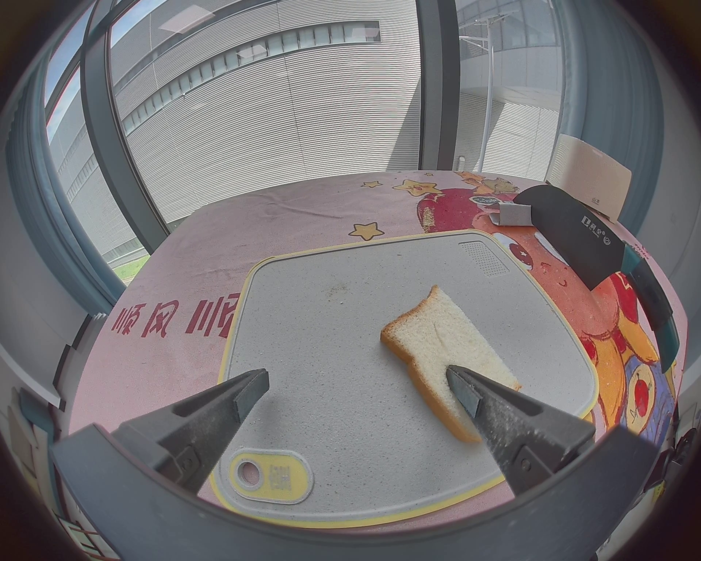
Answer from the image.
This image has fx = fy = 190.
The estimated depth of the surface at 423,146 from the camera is 63 cm.
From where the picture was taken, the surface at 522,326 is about 10 cm away.
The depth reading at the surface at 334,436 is 8 cm.
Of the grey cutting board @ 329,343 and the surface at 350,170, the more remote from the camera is the surface at 350,170.
